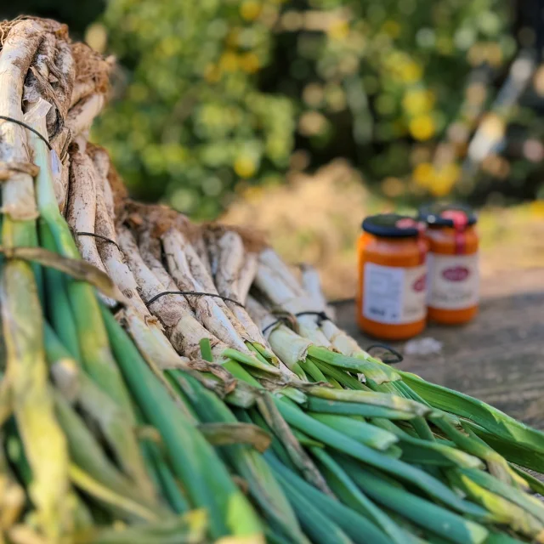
Measure the black jar lid at (391, 225) for me, longest side. Answer: 5.9 cm
Measure the jar of orange sauce at (392, 277) for me, longest side. Answer: 13.4 cm
Does the jar of orange sauce at (392, 277) fit in 5 cm of space side to side? Answer: no
Calculate the distance from the white jar label at (394, 293) to the black wire tie at (100, 237). Answer: 35.9 cm
At what distance from the camera does the black jar lid at (391, 225) appear? Answer: 105.7 cm
Which sits further from the lens, the black wire tie at (100, 237) or the white jar label at (394, 293)? Answer: the white jar label
